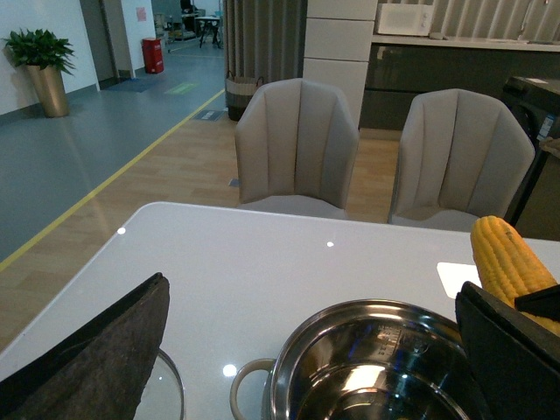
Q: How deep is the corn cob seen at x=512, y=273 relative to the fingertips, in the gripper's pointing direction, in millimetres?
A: around 120 mm
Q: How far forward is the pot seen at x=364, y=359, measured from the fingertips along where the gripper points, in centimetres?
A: around 18.0 cm
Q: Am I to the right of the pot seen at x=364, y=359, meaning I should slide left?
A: nope
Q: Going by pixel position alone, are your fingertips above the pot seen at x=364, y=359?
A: yep
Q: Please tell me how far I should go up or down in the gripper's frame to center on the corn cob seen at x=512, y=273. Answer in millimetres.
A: down by 95 mm
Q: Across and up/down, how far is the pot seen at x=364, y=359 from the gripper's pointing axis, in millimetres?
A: right by 88 mm, down by 267 mm
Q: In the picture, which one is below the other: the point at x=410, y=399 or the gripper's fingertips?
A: the point at x=410, y=399
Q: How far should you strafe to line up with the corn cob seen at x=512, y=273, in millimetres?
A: right by 163 mm
